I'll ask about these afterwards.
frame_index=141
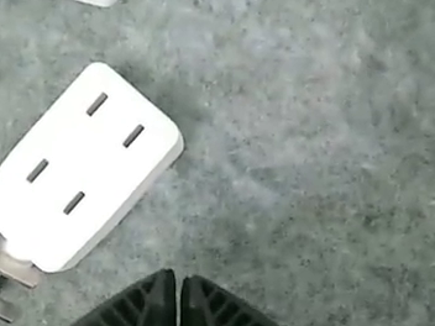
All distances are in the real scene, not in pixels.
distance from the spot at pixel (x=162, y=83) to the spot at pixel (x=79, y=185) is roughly 1.6 inches
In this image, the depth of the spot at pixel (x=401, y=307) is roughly 6.2 inches.
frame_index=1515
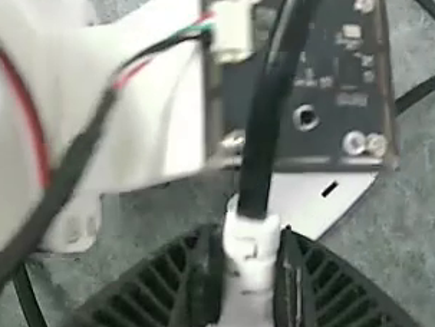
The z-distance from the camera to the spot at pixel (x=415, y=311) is 9.3 inches.
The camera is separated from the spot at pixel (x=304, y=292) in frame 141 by 6.2 inches.
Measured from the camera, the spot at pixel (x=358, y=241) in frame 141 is 6.3 inches away.
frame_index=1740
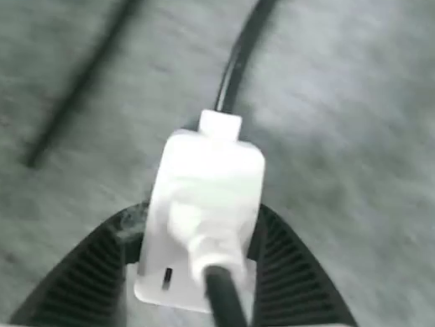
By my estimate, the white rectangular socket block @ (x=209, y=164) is 4.2 inches from the camera.
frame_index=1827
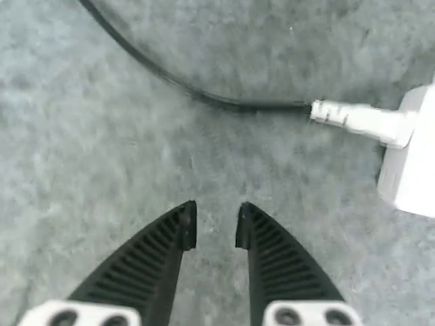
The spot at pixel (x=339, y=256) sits 6.3 inches from the camera.
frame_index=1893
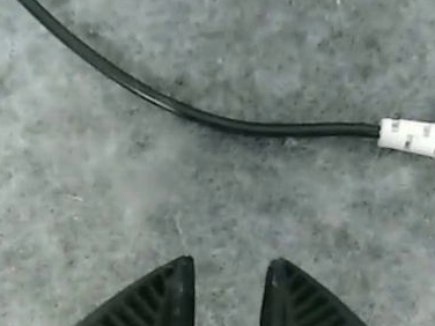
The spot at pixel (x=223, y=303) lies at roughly 5.9 inches from the camera.
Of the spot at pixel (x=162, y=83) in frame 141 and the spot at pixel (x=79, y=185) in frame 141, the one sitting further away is the spot at pixel (x=162, y=83) in frame 141.
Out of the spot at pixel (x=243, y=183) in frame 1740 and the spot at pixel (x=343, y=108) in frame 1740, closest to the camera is the spot at pixel (x=243, y=183) in frame 1740.
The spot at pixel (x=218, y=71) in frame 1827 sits 5.4 inches from the camera.
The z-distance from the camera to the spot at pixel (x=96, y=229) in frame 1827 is 6.2 inches.
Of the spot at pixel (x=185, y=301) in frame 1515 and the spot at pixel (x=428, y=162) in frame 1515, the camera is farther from the spot at pixel (x=428, y=162) in frame 1515.
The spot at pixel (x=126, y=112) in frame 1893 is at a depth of 5.5 inches.
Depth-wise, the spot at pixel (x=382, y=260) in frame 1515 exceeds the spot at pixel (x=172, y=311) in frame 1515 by 5.2 inches.
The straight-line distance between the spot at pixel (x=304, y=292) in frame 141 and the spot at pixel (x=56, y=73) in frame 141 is 3.7 inches.
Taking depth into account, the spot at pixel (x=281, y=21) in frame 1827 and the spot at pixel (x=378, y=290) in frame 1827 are 5.8 inches apart.
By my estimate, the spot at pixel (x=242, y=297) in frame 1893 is 5.9 inches from the camera.
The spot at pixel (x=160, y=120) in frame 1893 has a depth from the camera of 5.5 inches.
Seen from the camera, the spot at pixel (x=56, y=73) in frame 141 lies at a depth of 6.3 inches.
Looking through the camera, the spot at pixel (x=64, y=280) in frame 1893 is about 5.9 inches away.
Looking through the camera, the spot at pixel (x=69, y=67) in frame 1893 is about 5.5 inches away.
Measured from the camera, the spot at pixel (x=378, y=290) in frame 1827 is 6.6 inches away.
